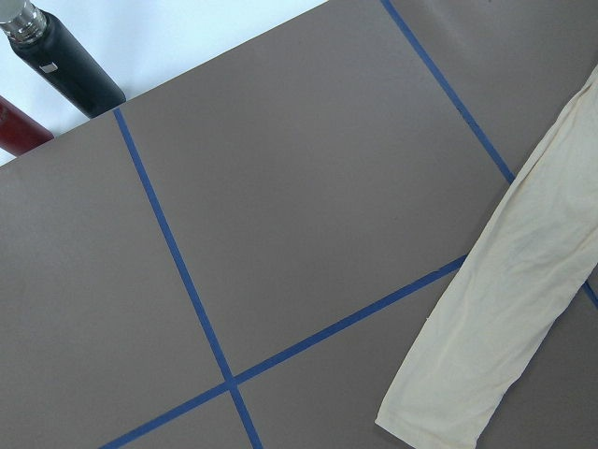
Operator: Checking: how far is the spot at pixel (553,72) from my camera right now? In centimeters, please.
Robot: 54.6 cm.
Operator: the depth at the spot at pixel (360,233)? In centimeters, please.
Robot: 52.0 cm.
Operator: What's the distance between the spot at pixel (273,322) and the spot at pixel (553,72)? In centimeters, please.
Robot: 46.7 cm.
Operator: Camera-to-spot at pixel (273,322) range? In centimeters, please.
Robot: 50.4 cm.
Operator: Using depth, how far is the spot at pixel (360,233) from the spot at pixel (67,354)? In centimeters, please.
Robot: 37.9 cm.
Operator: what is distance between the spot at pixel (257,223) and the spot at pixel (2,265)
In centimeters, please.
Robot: 33.6 cm.
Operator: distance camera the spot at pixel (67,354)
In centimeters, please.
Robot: 51.9 cm.
